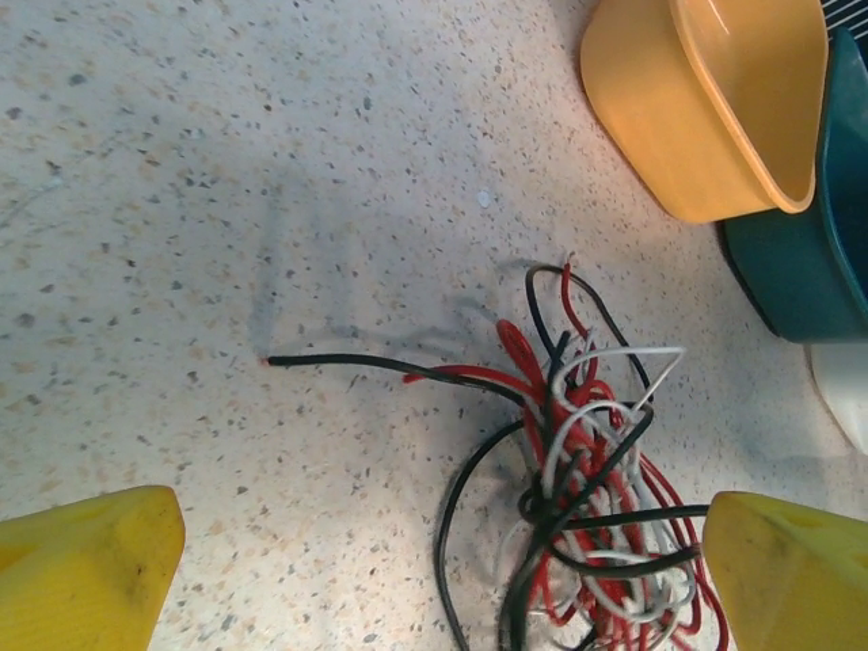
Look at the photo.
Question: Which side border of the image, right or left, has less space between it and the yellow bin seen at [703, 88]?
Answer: right

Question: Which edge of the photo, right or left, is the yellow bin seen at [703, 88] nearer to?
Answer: right

